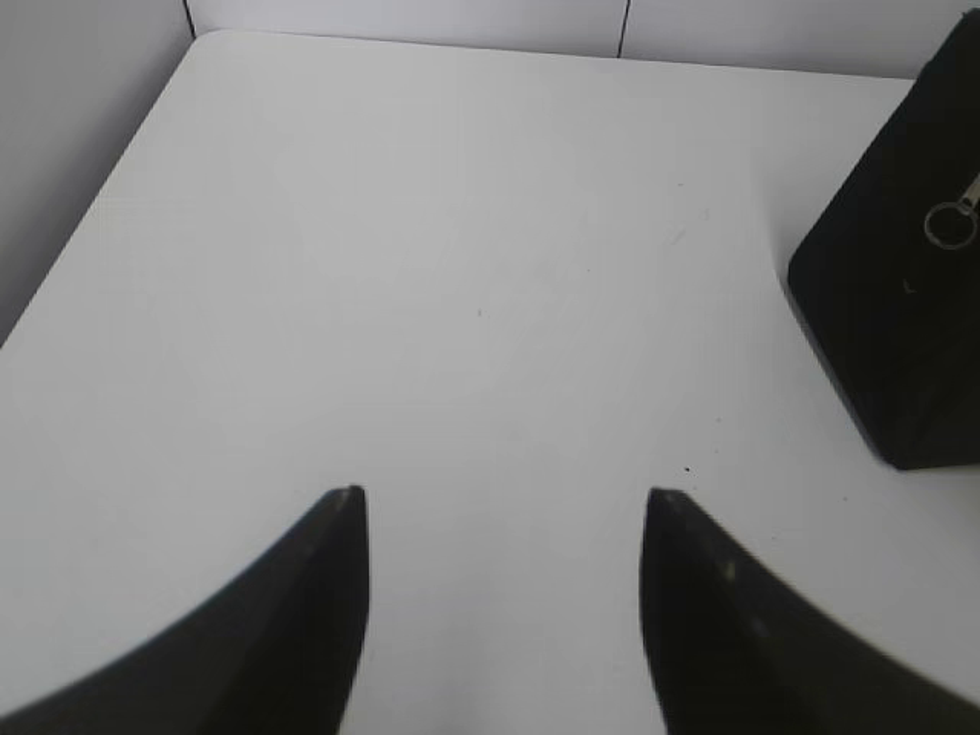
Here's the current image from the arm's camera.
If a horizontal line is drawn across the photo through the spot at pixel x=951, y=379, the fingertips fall below it.
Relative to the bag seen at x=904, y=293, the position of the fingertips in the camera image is lower.
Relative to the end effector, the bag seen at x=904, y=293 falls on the right.
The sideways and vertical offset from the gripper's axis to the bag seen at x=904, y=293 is 20.3 cm right and 3.7 cm down.
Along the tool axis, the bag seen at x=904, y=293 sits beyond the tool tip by 26.9 cm.
